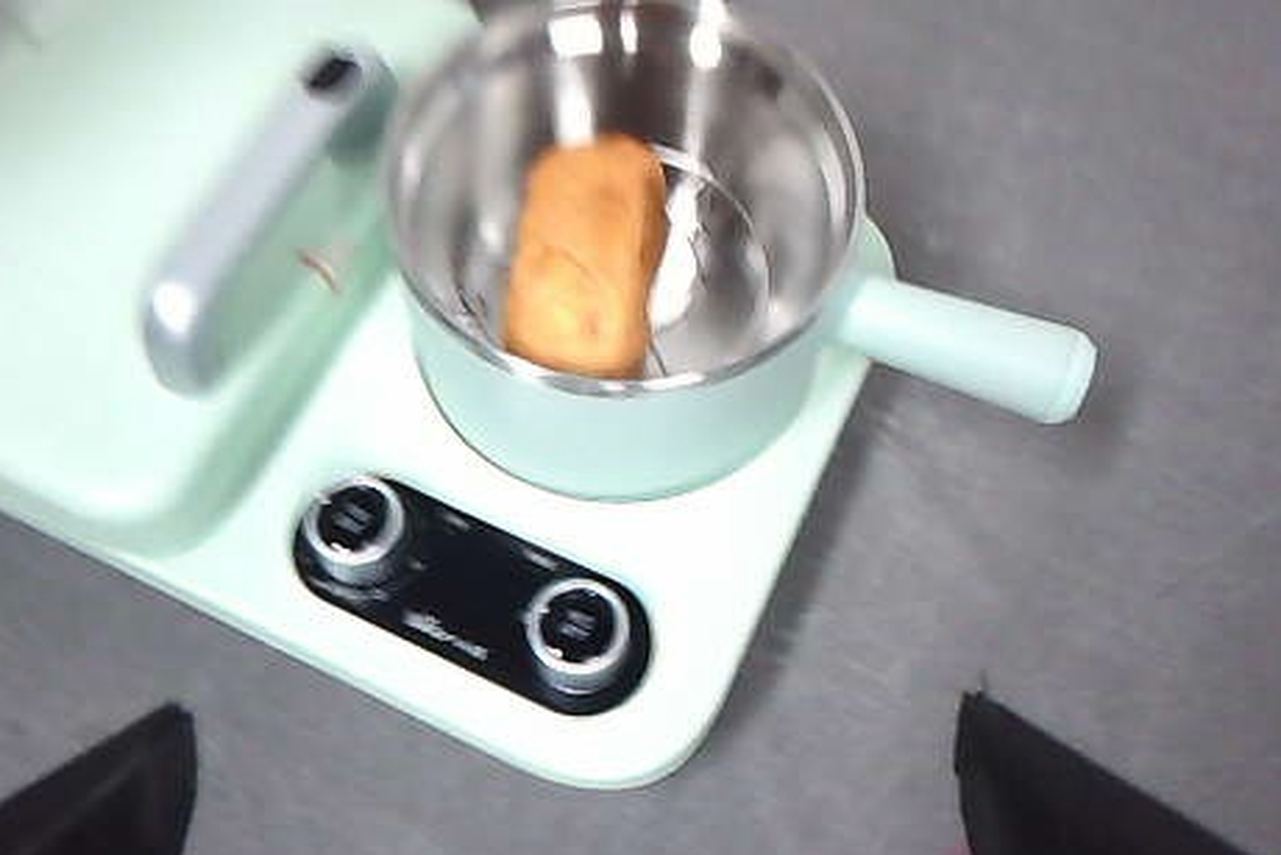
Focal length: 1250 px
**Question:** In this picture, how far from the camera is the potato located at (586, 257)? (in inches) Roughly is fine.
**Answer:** ~16 inches

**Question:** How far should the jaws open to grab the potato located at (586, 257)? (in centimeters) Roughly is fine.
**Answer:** ~5 centimeters

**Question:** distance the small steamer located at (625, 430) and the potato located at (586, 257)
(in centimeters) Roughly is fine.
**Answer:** ~6 centimeters

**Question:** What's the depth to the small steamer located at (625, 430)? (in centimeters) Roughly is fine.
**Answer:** ~40 centimeters

